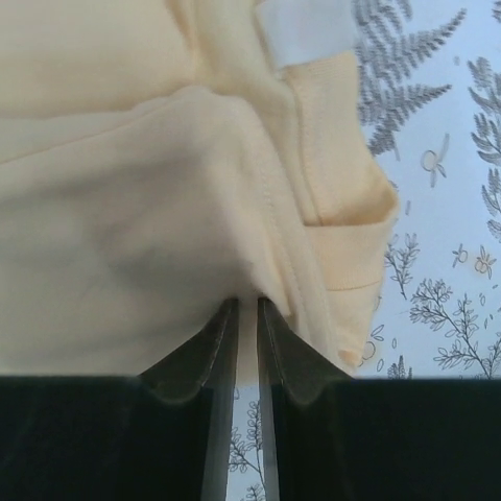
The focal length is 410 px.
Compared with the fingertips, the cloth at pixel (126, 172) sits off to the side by 4 cm left.
